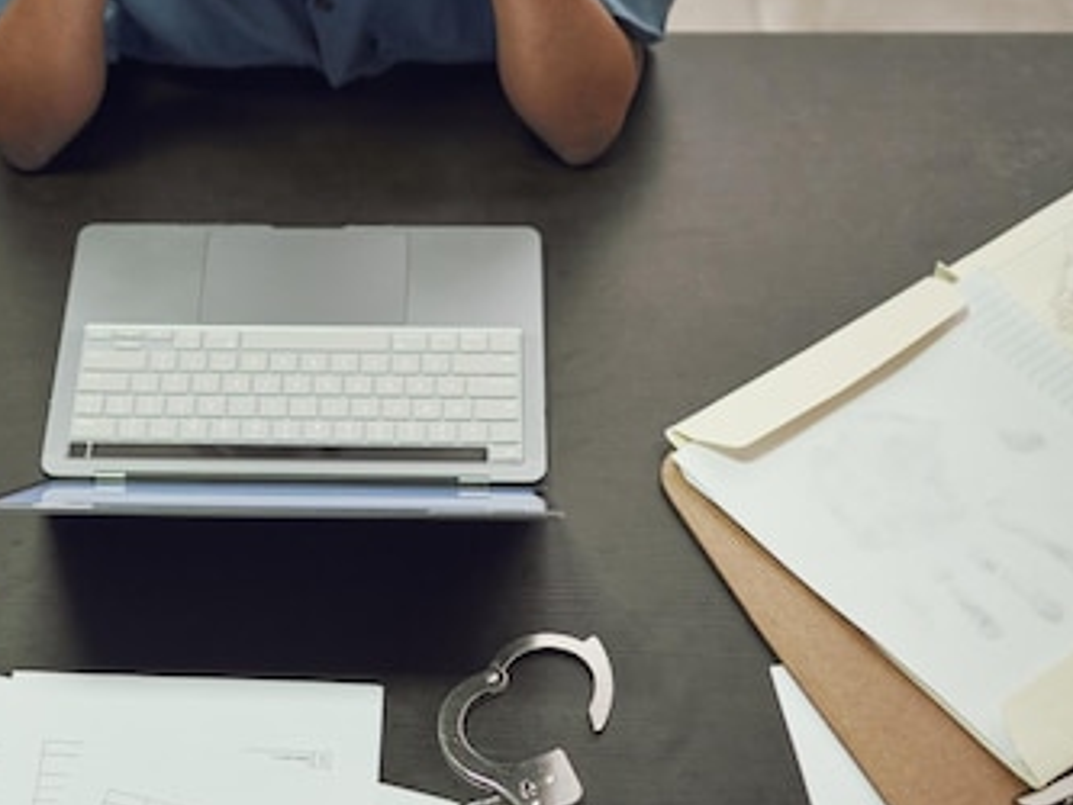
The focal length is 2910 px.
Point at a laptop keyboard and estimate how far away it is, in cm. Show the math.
Pixel: (301, 394)
Opposite edges: (78, 391), (523, 394)
Apparent span = sqrt((523 - 78)^2 + (394 - 391)^2) = 445 px
True span ≈ 27.8 cm
Distance = focal length * true span / apparent span = 2910 * 27.8 / 445 = 181.8 cm
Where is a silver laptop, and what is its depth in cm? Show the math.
Pixel: (298, 371)
Opposite edges: (53, 391), (542, 365)
Apparent span = sqrt((542 - 53)^2 + (391 - 365)^2) = 490 px
True span ≈ 30.7 cm
Distance = focal length * true span / apparent span = 2910 * 30.7 / 490 = 182.3 cm
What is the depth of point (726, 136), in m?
1.955
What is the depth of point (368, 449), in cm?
180.0
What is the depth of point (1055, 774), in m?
1.667
